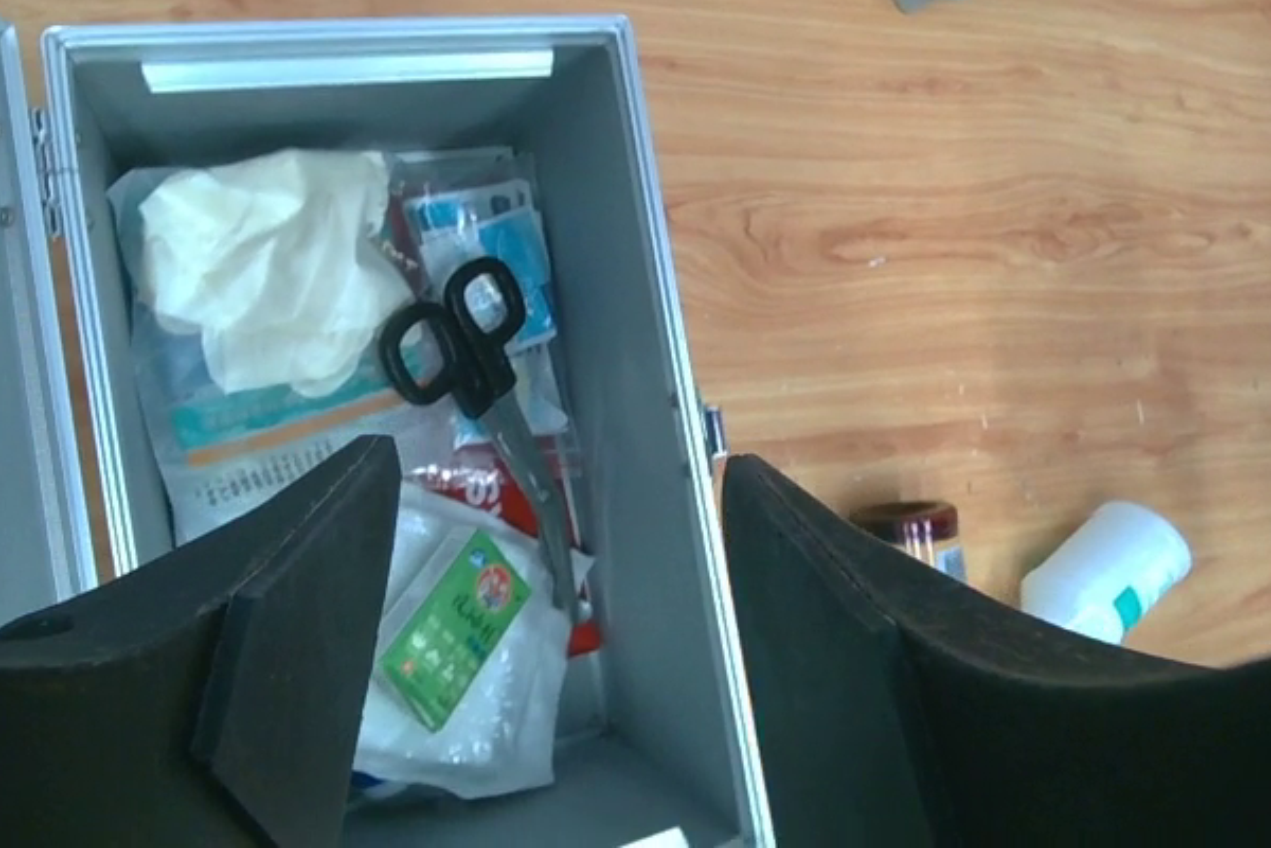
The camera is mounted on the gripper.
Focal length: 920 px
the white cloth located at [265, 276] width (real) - 7.4 centimetres
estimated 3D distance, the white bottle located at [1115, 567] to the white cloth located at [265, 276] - 39.0 centimetres
